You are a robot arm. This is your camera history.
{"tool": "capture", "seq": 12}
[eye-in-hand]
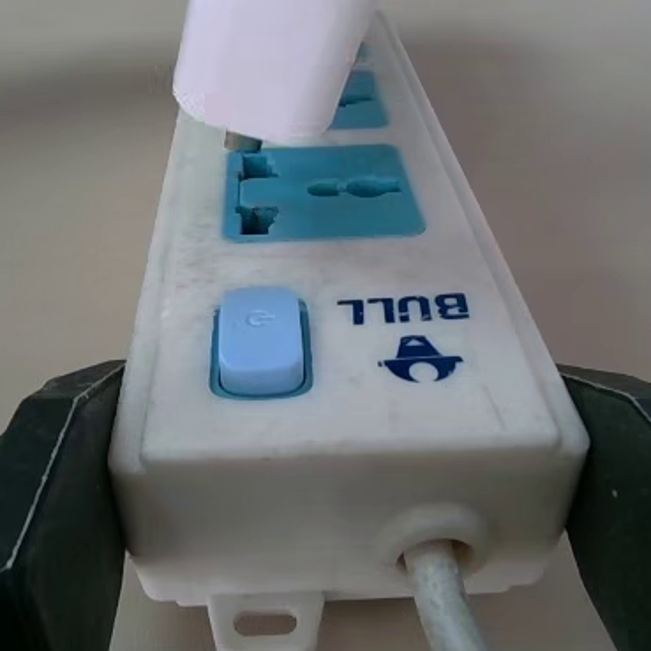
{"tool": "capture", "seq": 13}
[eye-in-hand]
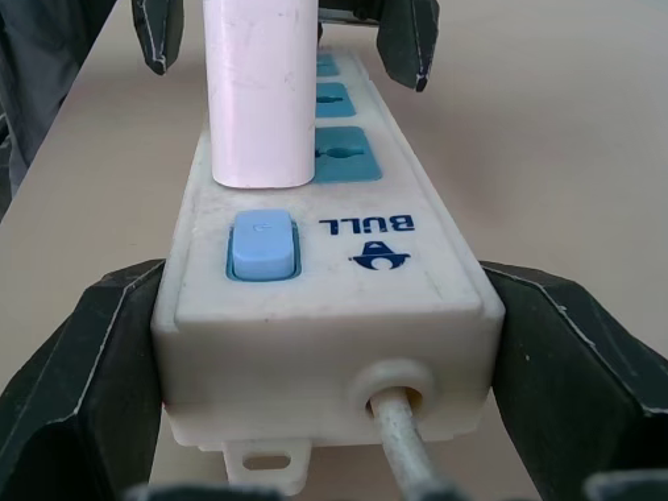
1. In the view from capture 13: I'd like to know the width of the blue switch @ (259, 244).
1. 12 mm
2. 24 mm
1. 12 mm
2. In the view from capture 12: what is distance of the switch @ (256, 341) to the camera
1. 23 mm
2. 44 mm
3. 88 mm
3. 88 mm
